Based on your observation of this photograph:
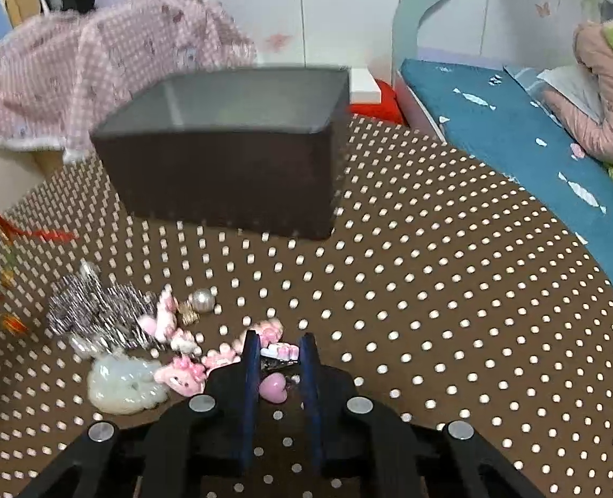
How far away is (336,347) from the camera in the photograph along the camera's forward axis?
140 millimetres

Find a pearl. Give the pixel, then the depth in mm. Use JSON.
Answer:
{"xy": [202, 300], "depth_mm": 150}

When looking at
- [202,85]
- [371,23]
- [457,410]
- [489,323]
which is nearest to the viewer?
[457,410]

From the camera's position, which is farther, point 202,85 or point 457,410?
point 202,85

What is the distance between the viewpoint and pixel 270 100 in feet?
0.71

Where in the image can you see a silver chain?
[92, 302]

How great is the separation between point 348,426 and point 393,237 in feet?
0.41

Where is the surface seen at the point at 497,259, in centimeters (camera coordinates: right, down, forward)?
(11.0, 0.5, 16.6)

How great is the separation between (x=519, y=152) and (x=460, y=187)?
756 millimetres

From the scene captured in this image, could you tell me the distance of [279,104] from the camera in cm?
21.9

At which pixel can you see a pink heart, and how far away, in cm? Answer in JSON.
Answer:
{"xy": [274, 388], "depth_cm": 12.1}

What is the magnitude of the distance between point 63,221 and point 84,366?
0.462 ft

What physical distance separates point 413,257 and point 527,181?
707 millimetres

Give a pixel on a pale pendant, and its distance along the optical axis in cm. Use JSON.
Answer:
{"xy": [124, 385], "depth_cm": 11.9}

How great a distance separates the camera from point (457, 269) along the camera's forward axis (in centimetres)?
16.4

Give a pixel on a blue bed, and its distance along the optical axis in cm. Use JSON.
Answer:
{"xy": [546, 153], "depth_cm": 75.2}

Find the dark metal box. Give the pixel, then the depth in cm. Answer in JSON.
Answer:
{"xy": [225, 179], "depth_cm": 16.1}

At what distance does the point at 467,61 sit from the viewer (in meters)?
1.18

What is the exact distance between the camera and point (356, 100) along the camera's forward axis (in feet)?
3.56

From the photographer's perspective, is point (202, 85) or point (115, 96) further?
point (115, 96)

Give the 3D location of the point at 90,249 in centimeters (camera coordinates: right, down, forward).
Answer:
(-14.4, -0.1, 18.8)

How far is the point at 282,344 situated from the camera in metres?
0.13

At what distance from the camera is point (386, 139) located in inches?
9.93
